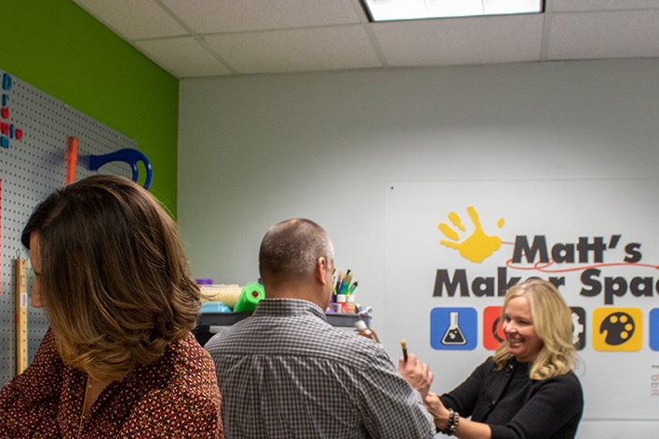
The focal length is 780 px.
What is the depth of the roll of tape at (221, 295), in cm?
265.6
